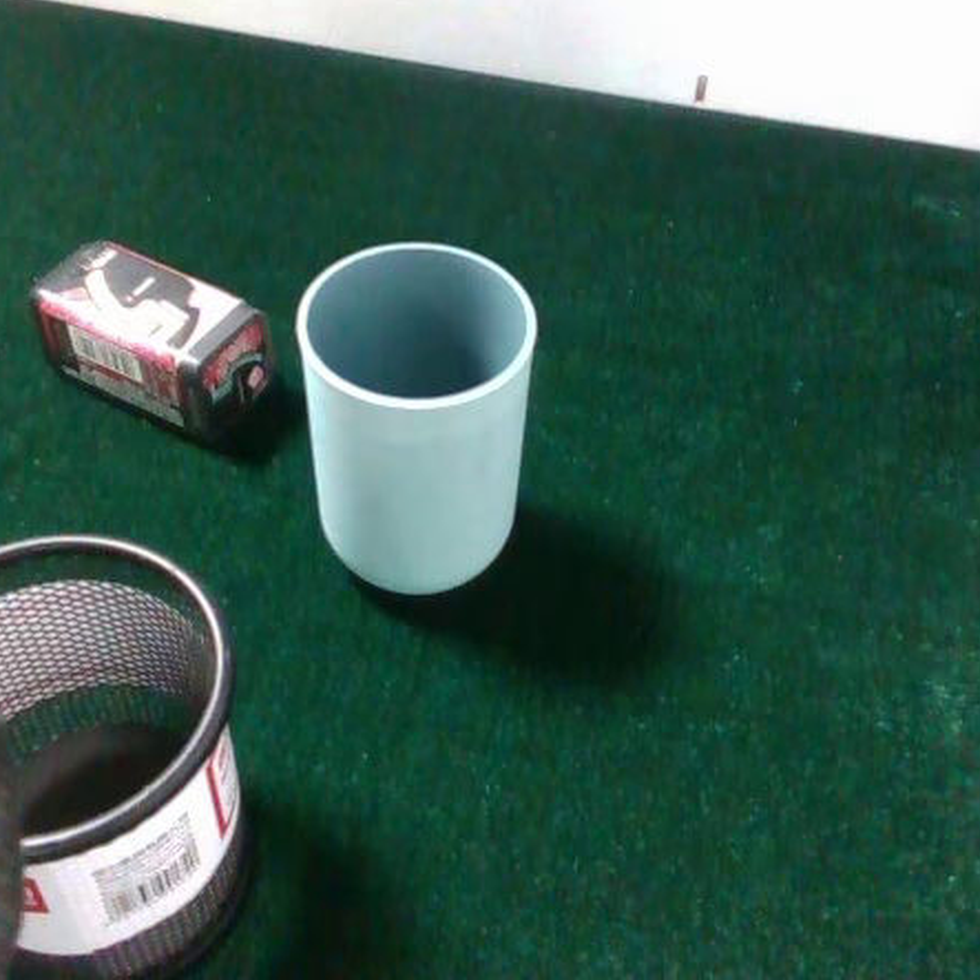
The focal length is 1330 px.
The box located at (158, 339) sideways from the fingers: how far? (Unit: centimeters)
Left by 11.9 cm
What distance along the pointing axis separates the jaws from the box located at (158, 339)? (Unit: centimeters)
36.0 cm
